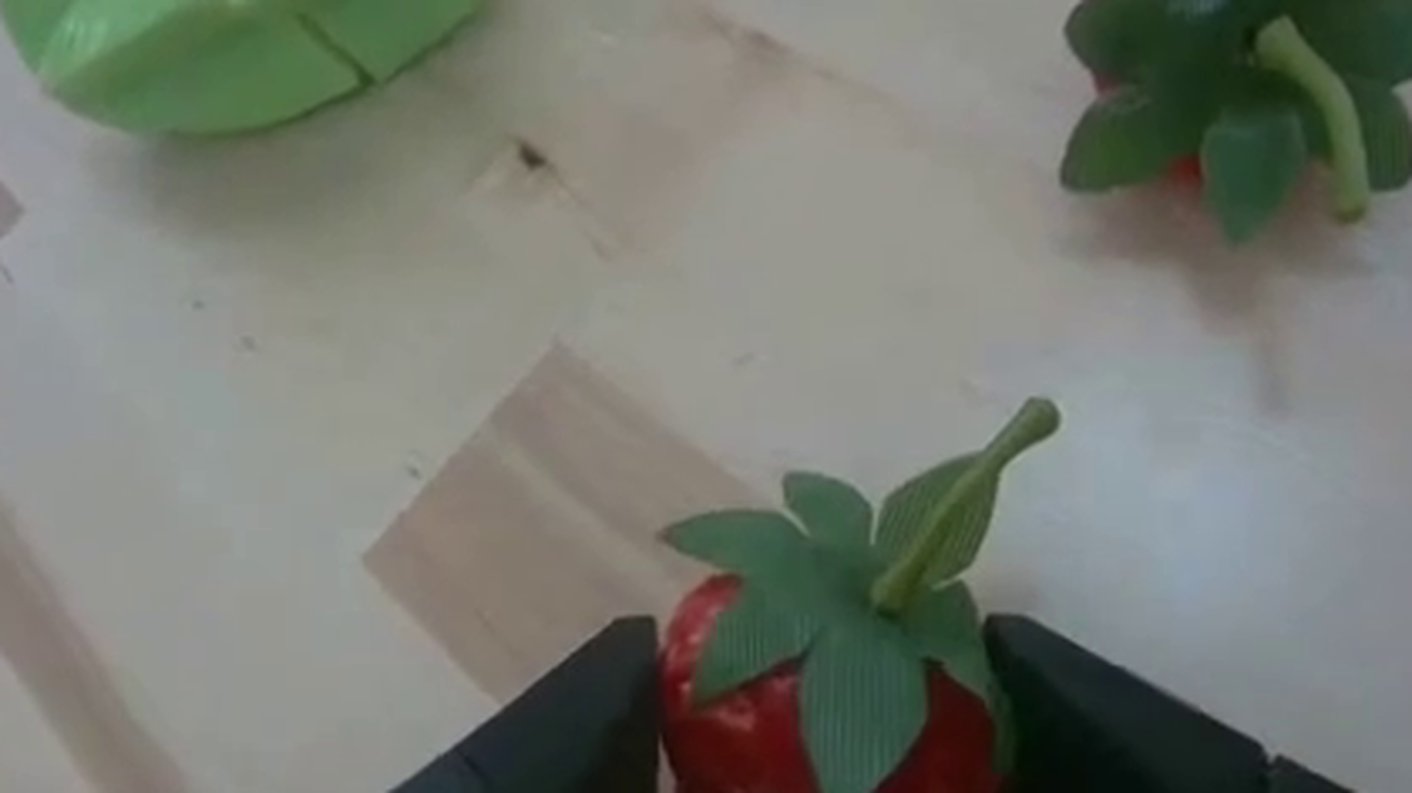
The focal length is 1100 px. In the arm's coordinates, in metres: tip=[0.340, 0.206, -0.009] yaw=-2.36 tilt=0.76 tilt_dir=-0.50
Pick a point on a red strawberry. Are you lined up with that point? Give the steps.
Red strawberry: pixel (825, 740)
Where the gripper would land if lowered straight down: (828, 656)
Gap right in the image ≈ 0.003 m
Gap up in the image ≈ -0.010 m
Image right, in the arm's axes = (cos(yaw), sin(yaw)) = (cos(-2.36), sin(-2.36)) = (-0.710, -0.704)
Image up, in the arm's axes = (-sin(yaw), cos(yaw)) = (0.704, -0.710)
Move = gap right × image right + gap up × image up = 0.003 × (-0.710, -0.704) + (-0.010) × (0.704, -0.710) = (-0.009, 0.005) m
New position = tip + move = (0.340, 0.206) + (-0.009, 0.005) = (0.331, 0.211) m
Length of the move = √((-0.009)² + 0.005²) = 0.010 m
Lined up (within 0.02 m)? 0.010 < 0.02, so yes
